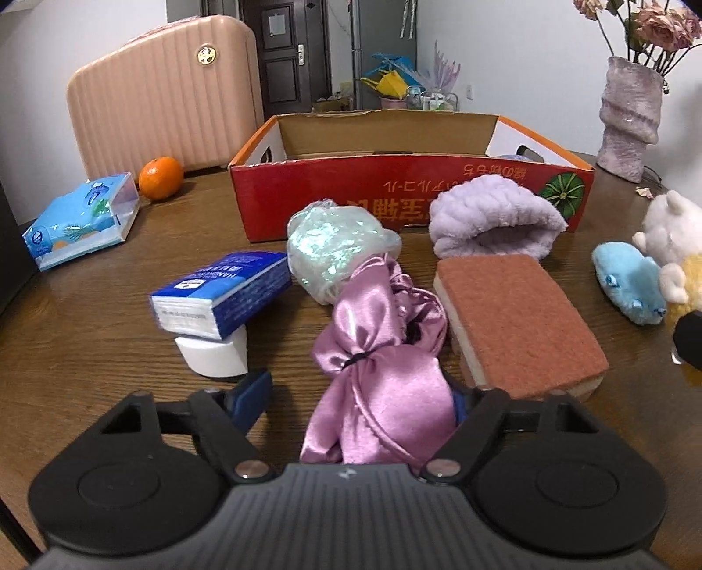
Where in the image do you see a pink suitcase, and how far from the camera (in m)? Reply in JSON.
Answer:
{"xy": [162, 97], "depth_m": 0.336}

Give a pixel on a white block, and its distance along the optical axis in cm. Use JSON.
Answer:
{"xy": [215, 355], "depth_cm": 15.3}

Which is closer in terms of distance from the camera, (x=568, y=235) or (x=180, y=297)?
(x=180, y=297)

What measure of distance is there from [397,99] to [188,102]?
2301 mm

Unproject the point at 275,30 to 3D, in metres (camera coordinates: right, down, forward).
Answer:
(-0.989, -3.528, 3.260)

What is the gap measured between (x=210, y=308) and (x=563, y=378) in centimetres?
16.3

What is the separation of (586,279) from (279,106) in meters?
4.791

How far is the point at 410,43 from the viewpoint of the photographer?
220.4 cm

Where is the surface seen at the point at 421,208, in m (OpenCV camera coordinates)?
(0.058, -0.068, 0.254)

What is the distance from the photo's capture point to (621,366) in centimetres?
15.4

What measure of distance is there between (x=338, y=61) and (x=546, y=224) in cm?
464.5

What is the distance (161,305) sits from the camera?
0.156 metres

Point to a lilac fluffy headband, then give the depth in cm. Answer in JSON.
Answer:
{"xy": [492, 219], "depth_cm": 19.3}

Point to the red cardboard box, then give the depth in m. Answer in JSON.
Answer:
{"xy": [413, 193], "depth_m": 0.245}

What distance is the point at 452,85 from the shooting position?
1.711 metres

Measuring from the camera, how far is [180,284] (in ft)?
0.524

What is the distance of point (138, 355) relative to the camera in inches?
7.09

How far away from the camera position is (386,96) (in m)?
2.315

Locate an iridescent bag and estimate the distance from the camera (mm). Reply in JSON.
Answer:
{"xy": [334, 250], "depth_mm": 176}

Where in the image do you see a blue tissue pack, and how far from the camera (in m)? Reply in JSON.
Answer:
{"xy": [224, 294], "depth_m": 0.150}

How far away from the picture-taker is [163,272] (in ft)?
0.816

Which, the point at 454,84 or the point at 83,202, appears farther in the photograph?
the point at 454,84

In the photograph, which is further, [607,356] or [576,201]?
[576,201]
